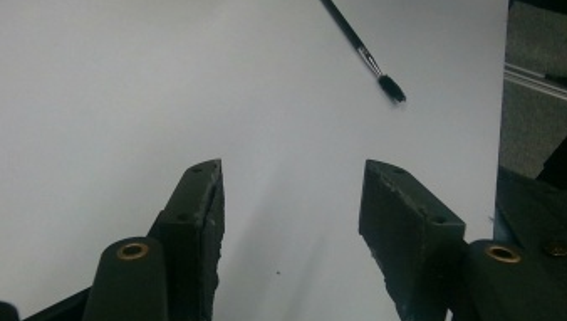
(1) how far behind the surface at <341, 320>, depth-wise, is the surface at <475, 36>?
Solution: around 132 mm
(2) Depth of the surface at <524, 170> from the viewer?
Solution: around 1011 mm
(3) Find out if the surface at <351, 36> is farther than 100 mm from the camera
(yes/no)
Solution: yes
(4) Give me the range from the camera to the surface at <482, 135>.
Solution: around 243 mm
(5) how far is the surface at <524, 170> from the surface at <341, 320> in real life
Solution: around 1046 mm
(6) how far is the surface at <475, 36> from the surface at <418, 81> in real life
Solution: around 81 mm
